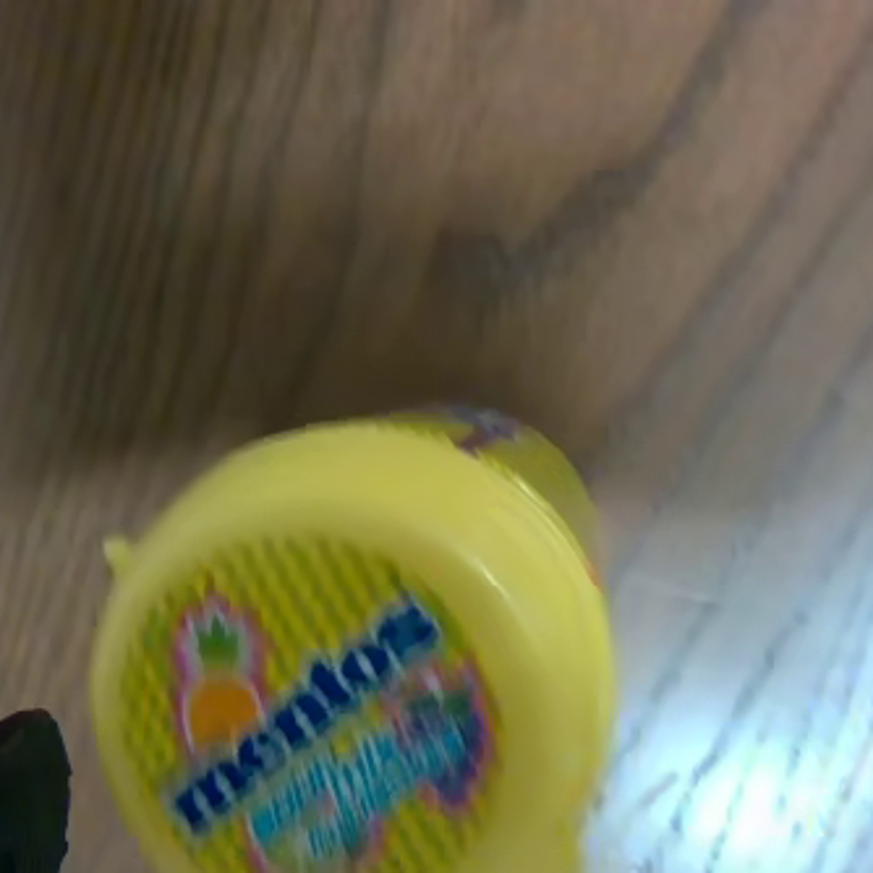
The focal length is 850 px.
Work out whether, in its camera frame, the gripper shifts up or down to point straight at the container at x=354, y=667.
Up.

